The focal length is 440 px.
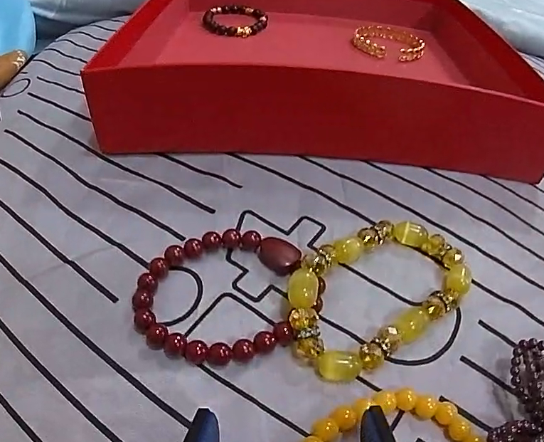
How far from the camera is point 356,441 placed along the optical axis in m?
0.118

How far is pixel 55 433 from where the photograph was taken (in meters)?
0.114

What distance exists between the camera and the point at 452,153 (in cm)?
20.5

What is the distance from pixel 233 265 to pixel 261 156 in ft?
0.225

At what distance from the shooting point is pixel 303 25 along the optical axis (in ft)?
1.159

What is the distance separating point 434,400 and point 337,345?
0.038 m

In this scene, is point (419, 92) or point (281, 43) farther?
point (281, 43)

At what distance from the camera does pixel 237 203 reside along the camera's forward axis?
188mm

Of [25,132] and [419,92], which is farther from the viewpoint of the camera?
[25,132]

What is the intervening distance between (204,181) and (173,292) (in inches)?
2.44

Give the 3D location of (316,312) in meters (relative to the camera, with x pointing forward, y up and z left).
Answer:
(0.148, -0.031, -0.015)

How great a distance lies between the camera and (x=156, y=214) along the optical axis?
183 mm

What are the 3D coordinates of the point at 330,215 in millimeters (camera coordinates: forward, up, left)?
(185, 3, -25)

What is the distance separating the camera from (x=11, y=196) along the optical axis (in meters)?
0.191

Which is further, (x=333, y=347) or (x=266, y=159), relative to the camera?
(x=266, y=159)

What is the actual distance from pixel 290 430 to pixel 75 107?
0.747 feet

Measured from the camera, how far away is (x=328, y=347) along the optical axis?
0.141 metres

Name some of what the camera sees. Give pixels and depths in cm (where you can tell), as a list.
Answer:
- dark red bead bracelet [210,301]
- pale yellow bracelet [380,297]
- purple bead strand [537,418]
- gold cuff [389,43]: 33.8 cm
- red tray [323,123]: 19.8 cm
